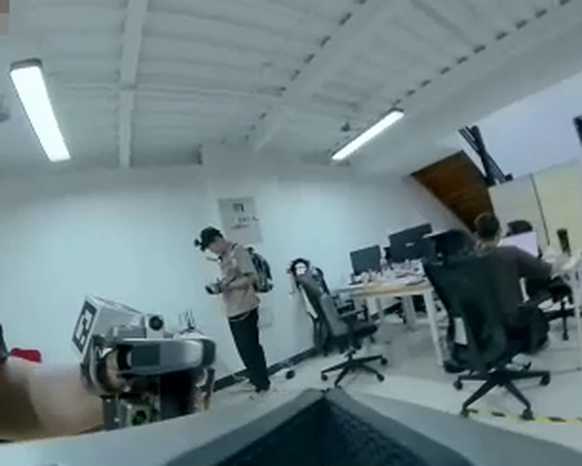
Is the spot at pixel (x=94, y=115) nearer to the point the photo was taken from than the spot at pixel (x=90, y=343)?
no
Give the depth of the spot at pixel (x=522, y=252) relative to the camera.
Its depth is about 4.6 ft.
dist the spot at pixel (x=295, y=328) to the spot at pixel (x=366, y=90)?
About 9.9 ft apart.
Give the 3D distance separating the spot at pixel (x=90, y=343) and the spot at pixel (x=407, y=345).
Roughly 10.9 ft in a straight line.
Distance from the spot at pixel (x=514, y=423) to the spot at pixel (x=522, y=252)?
I'd say 3.3 ft.
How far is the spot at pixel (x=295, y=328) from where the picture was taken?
I'd estimate 11.6 ft.
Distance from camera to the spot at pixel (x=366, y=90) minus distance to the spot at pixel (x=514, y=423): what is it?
6.5 ft farther.
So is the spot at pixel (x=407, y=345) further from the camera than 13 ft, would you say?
no
